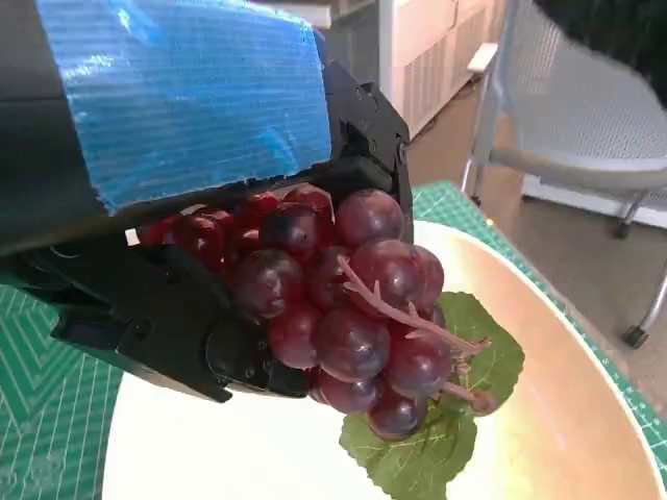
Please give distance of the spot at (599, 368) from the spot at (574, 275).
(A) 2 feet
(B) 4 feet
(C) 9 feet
B
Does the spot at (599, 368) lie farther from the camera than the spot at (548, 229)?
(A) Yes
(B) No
B
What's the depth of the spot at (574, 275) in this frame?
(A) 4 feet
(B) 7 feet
A
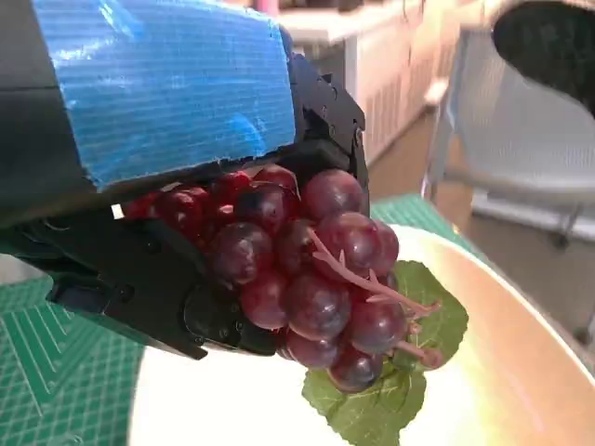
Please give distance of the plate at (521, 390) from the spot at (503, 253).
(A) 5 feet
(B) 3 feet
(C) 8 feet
A
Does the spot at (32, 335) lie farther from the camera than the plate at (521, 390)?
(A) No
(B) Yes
B
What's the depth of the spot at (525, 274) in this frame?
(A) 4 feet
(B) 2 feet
A
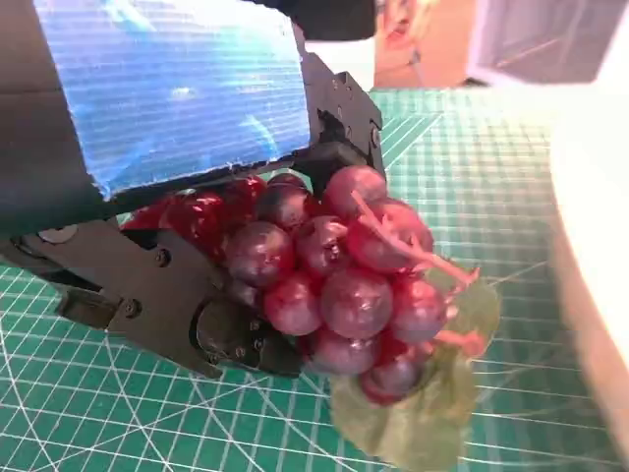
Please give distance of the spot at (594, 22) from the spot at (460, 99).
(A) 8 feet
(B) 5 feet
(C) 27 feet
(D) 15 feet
B
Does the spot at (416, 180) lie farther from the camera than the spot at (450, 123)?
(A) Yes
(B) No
B
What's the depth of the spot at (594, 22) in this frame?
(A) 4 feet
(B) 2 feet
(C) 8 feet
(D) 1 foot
A
